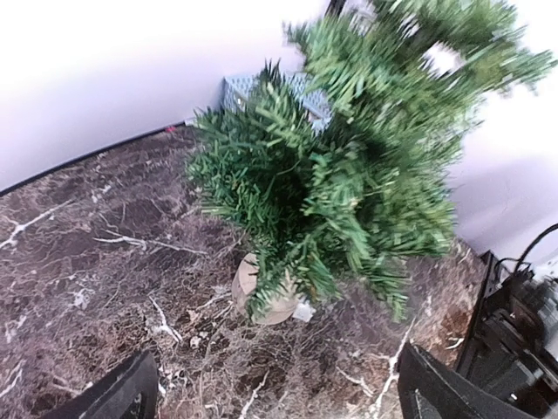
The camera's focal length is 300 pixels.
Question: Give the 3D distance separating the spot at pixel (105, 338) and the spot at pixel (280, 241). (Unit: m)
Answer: 0.263

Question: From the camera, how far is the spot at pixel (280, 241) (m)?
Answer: 0.204

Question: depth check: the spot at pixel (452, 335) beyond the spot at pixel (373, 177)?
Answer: yes

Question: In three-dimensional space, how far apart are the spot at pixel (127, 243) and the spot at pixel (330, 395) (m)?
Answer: 0.348

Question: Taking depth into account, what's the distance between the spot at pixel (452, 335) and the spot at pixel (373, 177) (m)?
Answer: 0.463

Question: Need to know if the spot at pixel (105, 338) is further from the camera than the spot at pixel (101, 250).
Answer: no

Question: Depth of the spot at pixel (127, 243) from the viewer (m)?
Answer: 0.394

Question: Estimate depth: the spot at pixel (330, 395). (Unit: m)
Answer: 0.335

